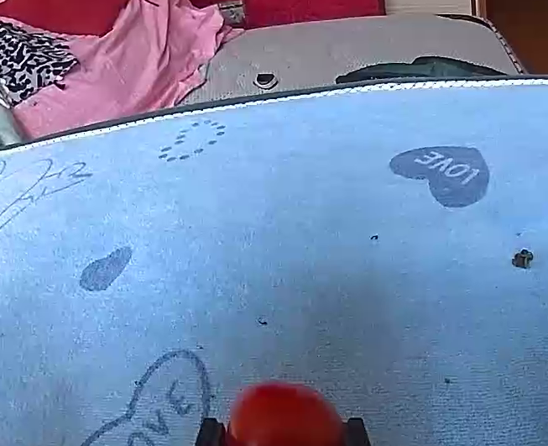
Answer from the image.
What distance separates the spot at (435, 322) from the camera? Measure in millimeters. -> Approx. 217 millimeters.
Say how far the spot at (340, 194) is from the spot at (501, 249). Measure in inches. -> Approx. 4.2 inches.
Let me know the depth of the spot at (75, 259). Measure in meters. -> Approx. 0.311 meters.
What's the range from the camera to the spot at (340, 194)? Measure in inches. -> Approx. 12.4 inches.
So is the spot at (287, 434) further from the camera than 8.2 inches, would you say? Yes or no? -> No.
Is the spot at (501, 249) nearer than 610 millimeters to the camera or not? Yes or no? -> Yes.
